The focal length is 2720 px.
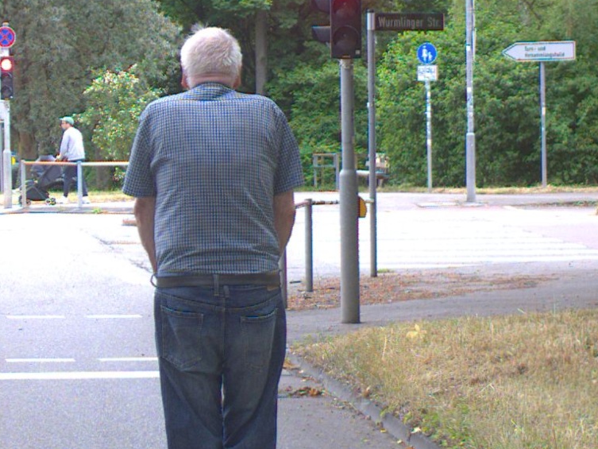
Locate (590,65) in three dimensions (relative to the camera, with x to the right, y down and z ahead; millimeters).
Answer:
(5927, -3220, 55672)

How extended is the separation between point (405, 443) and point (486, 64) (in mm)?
42353

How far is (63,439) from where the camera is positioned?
15.0 metres

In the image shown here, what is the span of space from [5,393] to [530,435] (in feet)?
19.6

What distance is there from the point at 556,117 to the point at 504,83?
1272 mm

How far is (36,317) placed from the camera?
81.3ft

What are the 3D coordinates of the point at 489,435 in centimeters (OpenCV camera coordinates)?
(92, 100, 1313)

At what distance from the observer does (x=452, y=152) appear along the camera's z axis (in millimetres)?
58468

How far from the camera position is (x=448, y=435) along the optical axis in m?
14.1

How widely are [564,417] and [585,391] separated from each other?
1.59 ft

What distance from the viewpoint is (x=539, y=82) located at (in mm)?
54387

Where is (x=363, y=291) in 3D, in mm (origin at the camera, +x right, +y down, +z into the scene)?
(662, 683, 27983)

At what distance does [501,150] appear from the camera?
55863 millimetres

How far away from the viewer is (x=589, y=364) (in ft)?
49.6

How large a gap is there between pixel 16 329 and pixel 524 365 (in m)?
8.52

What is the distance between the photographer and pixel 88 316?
979 inches

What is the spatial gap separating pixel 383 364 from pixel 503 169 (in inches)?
1575

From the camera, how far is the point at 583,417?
12921 mm
